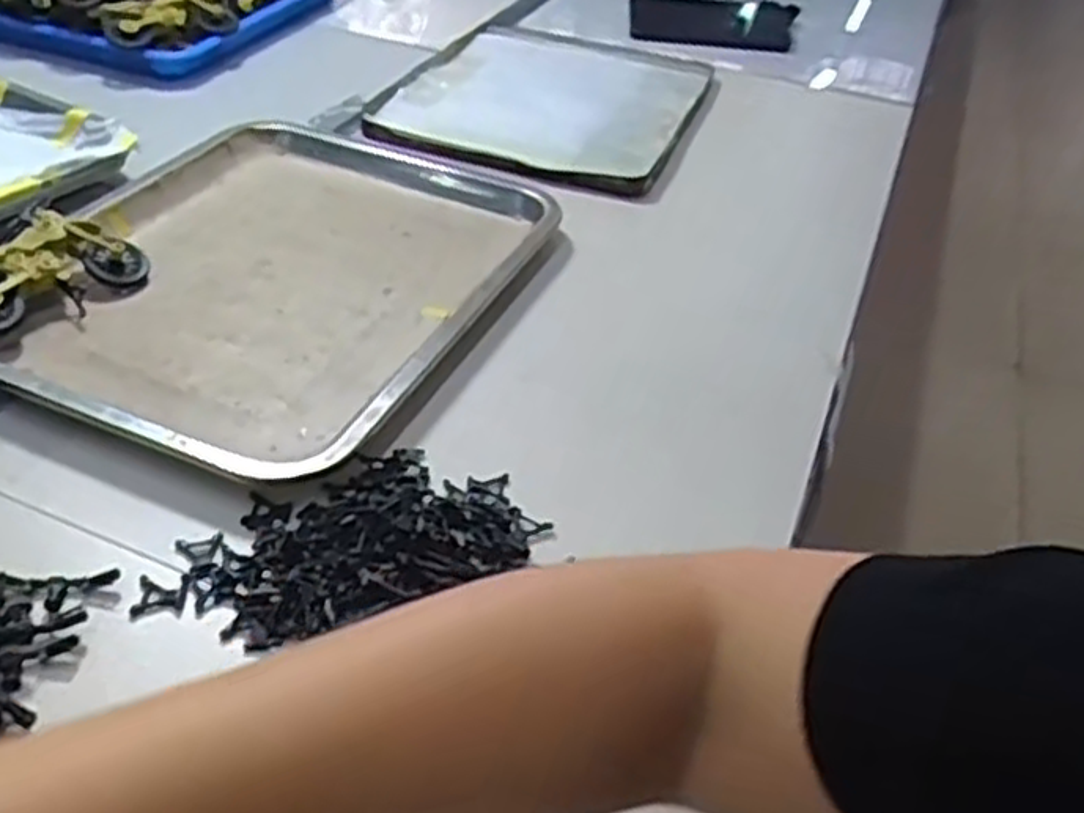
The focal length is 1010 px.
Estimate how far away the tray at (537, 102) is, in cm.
88.1
